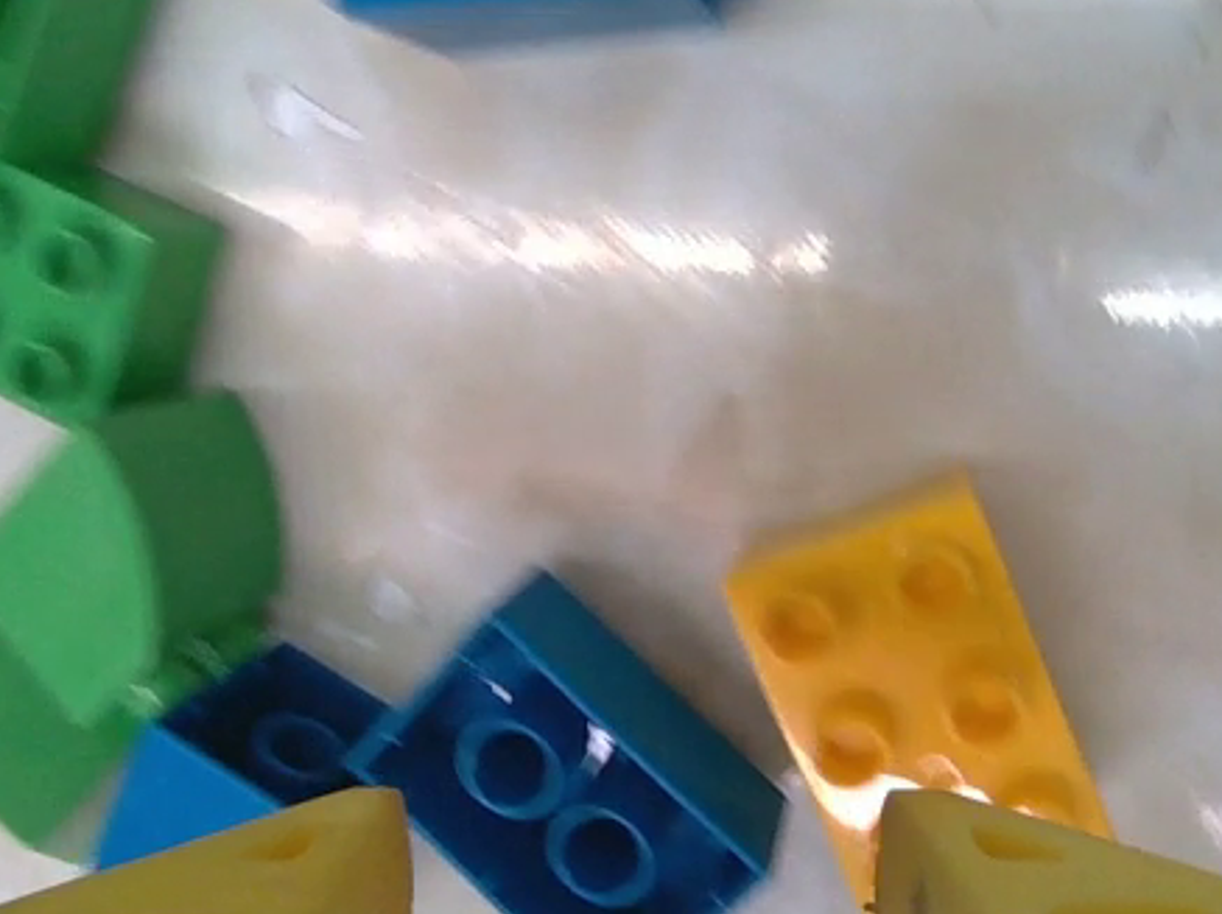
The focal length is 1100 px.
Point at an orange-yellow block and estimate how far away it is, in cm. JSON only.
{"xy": [882, 627], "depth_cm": 12.9}
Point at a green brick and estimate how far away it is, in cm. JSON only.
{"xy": [51, 289], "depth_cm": 14.5}
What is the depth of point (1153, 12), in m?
0.13
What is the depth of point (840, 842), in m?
0.13
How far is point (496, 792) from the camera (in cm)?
14.4
